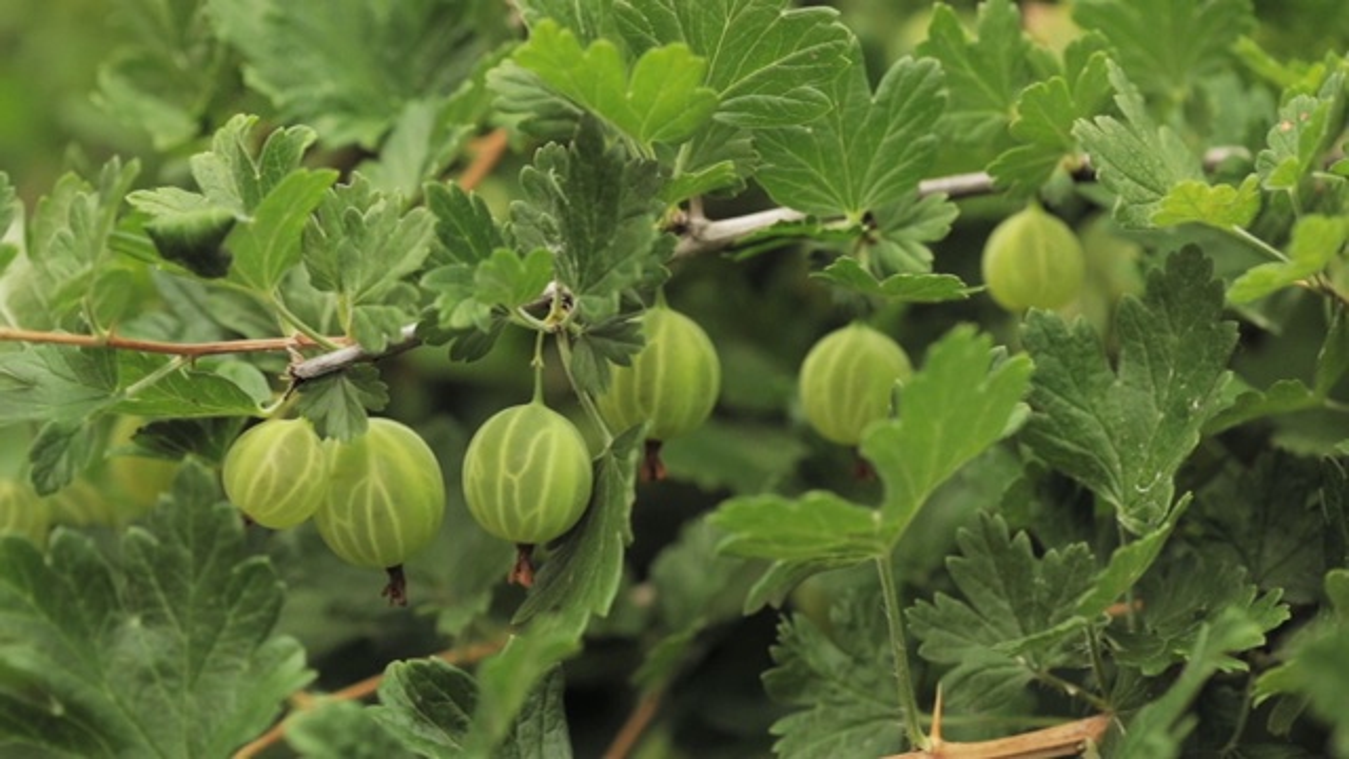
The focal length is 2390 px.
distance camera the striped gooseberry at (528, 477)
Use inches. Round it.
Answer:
12 inches
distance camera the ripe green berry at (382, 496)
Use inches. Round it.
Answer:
13 inches
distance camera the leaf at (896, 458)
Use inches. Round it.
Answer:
11 inches
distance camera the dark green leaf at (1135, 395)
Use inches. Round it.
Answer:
13 inches
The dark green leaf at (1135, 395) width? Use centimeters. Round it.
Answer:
4 centimeters
